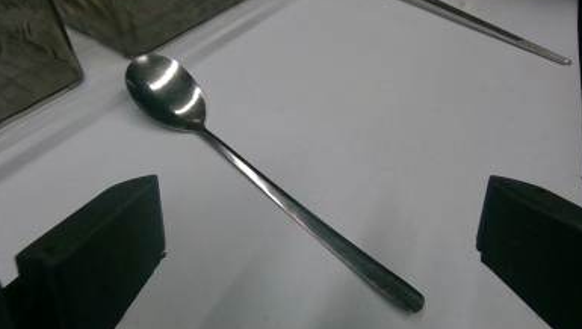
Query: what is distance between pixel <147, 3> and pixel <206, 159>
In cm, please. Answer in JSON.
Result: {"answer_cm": 10.6}
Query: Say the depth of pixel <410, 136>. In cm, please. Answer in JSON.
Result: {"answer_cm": 19.6}
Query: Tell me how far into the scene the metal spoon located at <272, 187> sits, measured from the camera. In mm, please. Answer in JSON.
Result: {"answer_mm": 161}
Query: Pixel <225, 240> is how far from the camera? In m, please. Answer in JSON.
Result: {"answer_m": 0.141}
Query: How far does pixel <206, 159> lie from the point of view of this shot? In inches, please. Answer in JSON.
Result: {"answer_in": 6.6}
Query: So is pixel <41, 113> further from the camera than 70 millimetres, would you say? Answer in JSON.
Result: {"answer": true}
